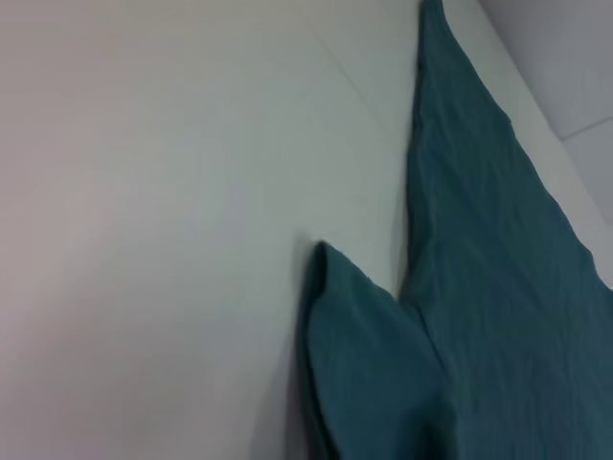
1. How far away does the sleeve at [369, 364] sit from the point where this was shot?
10.1 inches
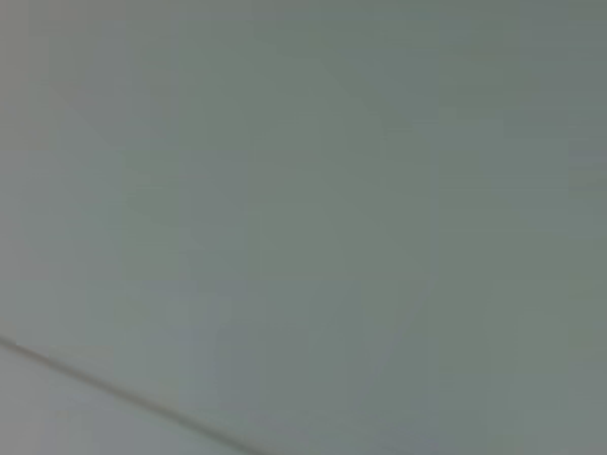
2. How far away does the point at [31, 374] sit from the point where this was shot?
12.5 inches
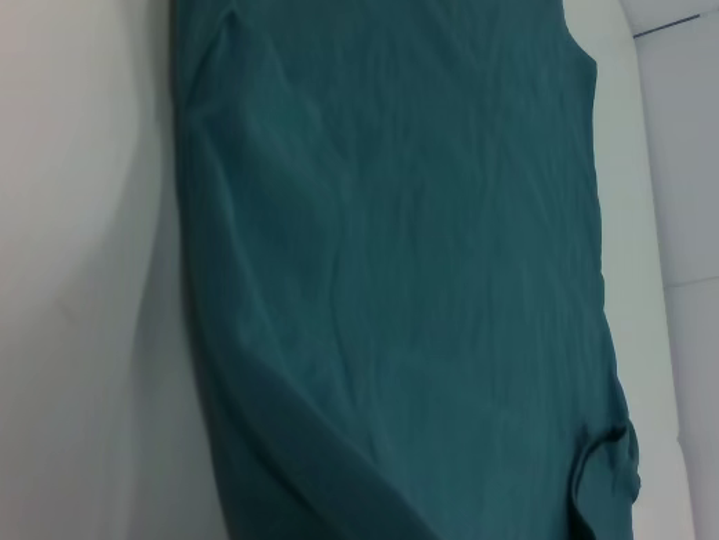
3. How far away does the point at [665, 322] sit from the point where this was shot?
38.1 inches
